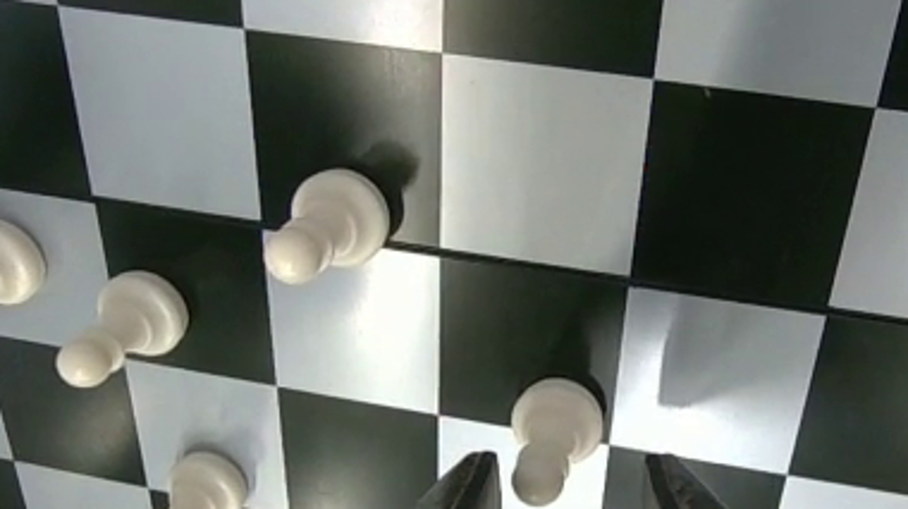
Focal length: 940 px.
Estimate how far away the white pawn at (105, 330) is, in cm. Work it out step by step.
Real size ~ 2.2 cm
Endpoints: (60, 352), (181, 295)
Size in pixels = sqrt((181 - 60)**2 + (352 - 295)**2) = 134 px
Depth = focal length * real size / size in pixels = 940 * 2.2 / 134 = 15.4 cm
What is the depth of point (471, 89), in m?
0.141
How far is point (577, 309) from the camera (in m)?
0.156
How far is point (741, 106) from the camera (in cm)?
13.5
